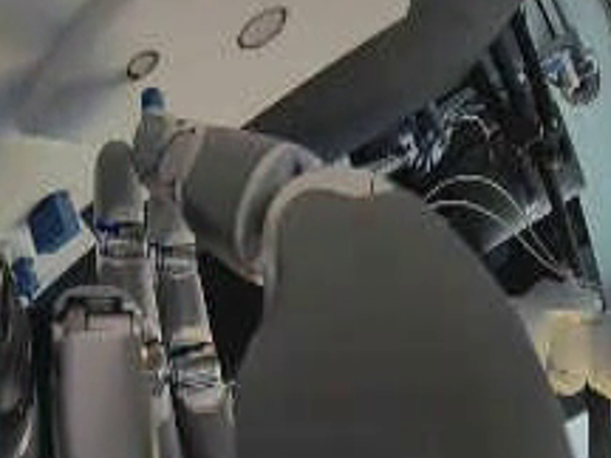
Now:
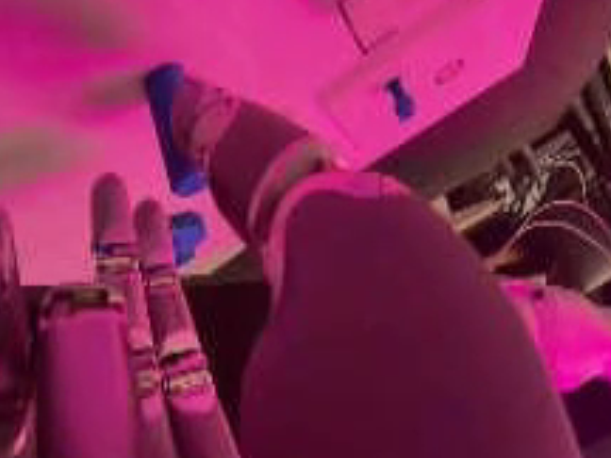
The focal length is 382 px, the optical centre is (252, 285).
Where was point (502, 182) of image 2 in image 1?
[405, 137]
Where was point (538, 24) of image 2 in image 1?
out of view
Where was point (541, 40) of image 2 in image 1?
out of view
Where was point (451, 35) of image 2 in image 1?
out of view
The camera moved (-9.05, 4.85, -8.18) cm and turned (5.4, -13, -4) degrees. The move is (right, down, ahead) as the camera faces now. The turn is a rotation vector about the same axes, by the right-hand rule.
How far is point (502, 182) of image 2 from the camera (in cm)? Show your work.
Same point in image 1: (405, 137)
Lens distortion: too large to triangulate
Depth: about 155.7 cm
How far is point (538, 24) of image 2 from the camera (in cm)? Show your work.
Same point in image 1: out of view, so can't triangulate
Depth: about 21.9 cm
